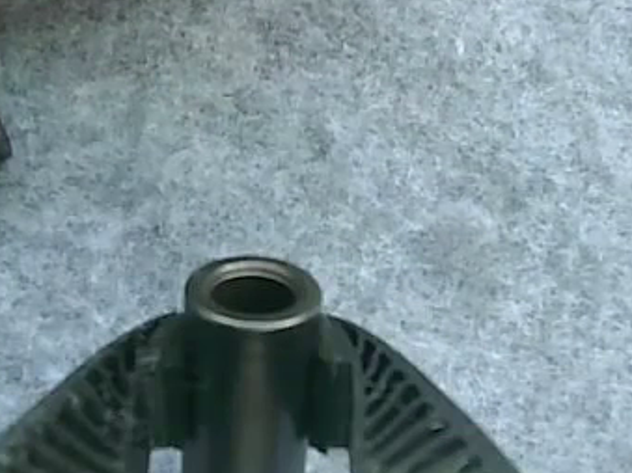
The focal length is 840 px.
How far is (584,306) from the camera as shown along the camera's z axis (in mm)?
160

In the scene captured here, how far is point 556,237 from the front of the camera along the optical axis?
16.2 cm

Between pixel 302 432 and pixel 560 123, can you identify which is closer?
pixel 302 432

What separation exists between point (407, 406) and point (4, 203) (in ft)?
0.309

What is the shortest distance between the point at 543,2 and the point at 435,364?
0.248 feet

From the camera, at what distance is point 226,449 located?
0.114 m

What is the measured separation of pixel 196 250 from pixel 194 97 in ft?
0.100

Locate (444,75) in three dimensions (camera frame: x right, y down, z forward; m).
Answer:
(0.026, -0.032, 0.167)

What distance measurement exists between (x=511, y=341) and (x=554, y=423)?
0.053 ft

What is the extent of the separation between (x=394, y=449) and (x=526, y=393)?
6.7 cm

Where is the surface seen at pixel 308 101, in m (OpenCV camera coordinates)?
(-0.001, -0.027, 0.166)

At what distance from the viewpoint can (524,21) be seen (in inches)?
6.66

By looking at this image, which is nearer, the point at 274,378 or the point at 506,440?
the point at 274,378

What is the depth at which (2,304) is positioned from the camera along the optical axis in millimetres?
159

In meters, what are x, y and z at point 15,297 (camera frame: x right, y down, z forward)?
(-0.055, 0.011, 0.159)

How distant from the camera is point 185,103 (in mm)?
166

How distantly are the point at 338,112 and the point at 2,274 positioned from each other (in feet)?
0.230

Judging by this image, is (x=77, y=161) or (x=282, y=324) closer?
(x=282, y=324)

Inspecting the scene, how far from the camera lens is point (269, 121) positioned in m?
0.165

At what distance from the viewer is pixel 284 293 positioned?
4.63 inches

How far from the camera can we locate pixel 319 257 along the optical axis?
161mm
